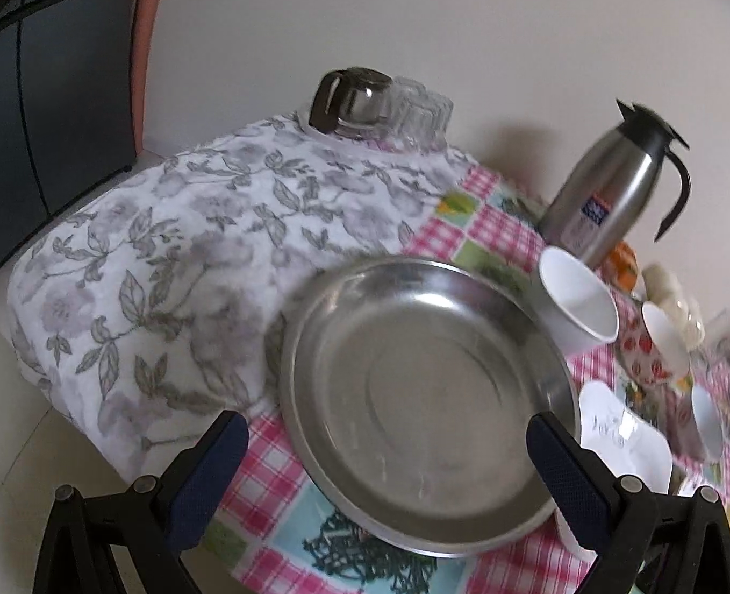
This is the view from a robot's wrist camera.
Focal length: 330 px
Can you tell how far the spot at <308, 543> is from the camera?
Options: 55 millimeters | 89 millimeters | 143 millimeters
143 millimeters
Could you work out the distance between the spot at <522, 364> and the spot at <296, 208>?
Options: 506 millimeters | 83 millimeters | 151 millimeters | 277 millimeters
277 millimeters
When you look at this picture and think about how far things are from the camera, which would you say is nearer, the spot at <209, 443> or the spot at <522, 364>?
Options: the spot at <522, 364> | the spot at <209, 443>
the spot at <209, 443>
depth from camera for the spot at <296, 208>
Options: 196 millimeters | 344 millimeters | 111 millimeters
344 millimeters
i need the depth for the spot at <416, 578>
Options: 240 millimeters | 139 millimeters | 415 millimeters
139 millimeters
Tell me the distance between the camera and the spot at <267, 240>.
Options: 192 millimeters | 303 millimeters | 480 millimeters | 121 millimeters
303 millimeters
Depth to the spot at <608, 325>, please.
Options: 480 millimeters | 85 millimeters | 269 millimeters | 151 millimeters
269 millimeters
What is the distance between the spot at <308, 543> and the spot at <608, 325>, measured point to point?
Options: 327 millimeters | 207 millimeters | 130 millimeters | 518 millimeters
327 millimeters
